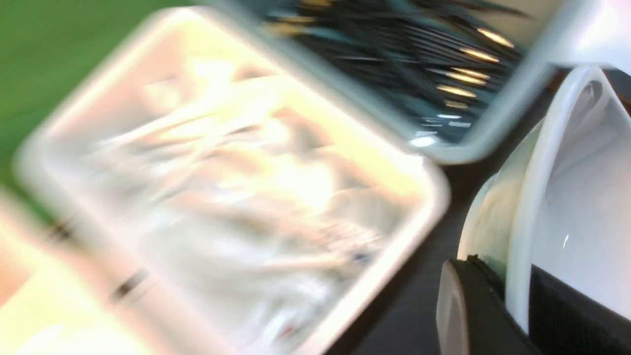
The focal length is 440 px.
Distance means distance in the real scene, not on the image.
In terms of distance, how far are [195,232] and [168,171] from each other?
0.065 m

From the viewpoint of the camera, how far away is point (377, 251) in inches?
14.40

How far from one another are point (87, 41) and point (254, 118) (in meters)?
0.161

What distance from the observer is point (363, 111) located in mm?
413

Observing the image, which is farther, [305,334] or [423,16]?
[423,16]

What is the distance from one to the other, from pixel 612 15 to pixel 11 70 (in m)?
0.588

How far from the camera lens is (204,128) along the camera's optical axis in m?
0.421

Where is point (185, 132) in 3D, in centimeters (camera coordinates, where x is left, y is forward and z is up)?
(12.5, 42.4, 4.8)

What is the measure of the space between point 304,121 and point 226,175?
0.304 feet

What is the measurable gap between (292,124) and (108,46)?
7.32 inches

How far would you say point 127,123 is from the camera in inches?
17.13

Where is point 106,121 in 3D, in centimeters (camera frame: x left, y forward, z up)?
(20.2, 42.8, 5.9)

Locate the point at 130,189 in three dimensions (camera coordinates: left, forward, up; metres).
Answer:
(0.172, 0.410, -0.006)

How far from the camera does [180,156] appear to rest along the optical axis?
41.4 centimetres

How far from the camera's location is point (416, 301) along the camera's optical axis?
1.352 ft

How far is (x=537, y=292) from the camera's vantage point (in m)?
0.098

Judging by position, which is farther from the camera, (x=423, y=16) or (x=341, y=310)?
(x=423, y=16)

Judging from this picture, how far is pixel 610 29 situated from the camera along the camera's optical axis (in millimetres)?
475

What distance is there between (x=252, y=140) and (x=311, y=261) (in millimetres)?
124

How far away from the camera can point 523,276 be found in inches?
3.74
